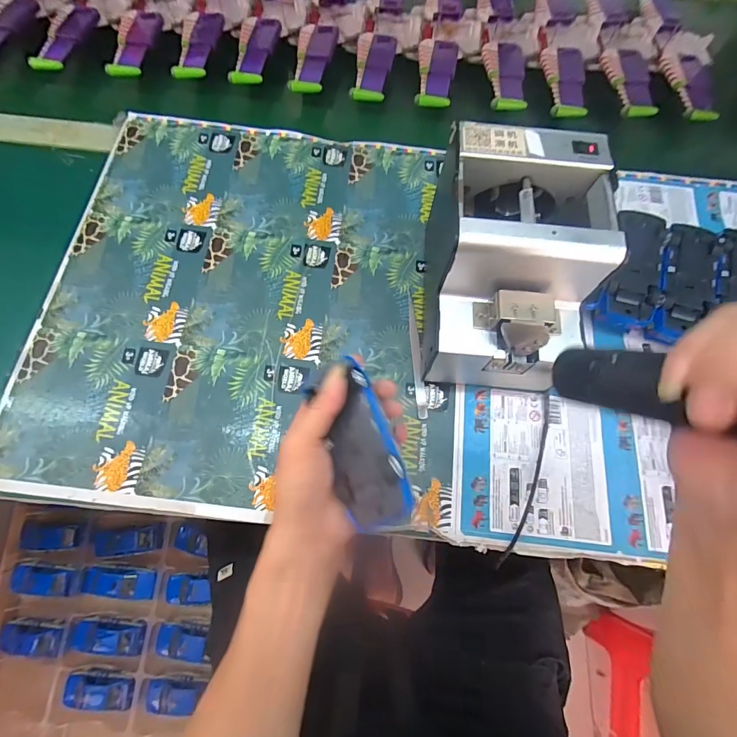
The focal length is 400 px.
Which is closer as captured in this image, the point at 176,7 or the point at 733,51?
the point at 176,7

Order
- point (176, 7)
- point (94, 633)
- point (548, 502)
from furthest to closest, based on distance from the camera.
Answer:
point (94, 633), point (176, 7), point (548, 502)

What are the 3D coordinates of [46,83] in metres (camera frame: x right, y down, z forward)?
(-0.427, -0.378, 0.523)

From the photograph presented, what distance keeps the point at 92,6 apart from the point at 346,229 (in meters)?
0.48

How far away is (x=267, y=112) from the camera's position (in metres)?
0.56

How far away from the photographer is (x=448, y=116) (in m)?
0.56

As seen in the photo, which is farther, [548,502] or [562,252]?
[548,502]

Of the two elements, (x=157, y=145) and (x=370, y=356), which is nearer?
(x=370, y=356)

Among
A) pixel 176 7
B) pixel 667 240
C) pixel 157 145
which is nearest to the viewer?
pixel 667 240

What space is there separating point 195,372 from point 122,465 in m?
0.10

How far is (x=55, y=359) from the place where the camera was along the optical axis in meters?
0.38

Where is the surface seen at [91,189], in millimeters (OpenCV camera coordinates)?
(-315, -204, 449)

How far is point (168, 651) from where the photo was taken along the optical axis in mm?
691

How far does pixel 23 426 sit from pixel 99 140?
0.35 m

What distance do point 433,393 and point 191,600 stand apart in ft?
2.09

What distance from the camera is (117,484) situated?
349mm

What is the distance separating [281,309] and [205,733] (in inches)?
13.65

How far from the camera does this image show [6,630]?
2.294 feet

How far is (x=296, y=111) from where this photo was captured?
1.849 feet

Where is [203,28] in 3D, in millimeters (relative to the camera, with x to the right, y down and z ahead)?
(-217, -448, 520)

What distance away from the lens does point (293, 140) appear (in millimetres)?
489

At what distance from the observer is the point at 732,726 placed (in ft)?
0.69

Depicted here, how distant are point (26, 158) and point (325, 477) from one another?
51.6cm
